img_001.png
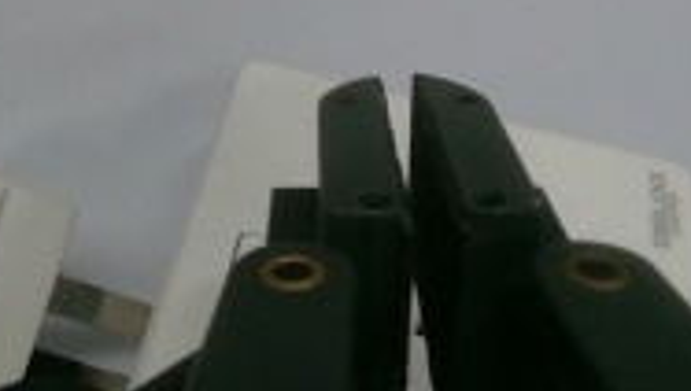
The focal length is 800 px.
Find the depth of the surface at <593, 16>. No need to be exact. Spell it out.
one hundred ninety-five millimetres
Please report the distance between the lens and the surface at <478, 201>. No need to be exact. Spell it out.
eighty millimetres
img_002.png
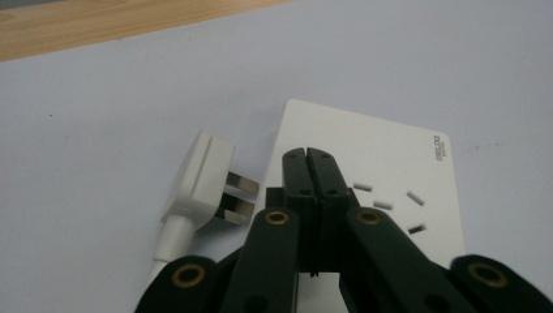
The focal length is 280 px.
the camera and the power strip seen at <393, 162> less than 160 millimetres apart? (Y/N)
Y
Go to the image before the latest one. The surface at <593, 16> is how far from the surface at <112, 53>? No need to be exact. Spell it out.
one hundred fourteen millimetres
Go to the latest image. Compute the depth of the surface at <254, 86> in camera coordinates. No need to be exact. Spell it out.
one hundred eighty-two millimetres
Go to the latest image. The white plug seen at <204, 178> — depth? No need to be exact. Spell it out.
one hundred eight millimetres
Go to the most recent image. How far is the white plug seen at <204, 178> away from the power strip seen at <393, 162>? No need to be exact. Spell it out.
eighty-five millimetres
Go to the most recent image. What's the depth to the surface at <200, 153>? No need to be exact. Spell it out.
one hundred thirteen millimetres
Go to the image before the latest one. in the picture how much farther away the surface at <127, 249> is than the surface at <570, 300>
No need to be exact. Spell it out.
seventy-nine millimetres
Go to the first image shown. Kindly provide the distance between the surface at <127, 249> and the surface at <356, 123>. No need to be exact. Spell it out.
seventy-one millimetres
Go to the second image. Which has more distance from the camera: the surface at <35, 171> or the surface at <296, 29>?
the surface at <296, 29>
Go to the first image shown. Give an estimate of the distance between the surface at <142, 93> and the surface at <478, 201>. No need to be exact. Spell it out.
one hundred four millimetres
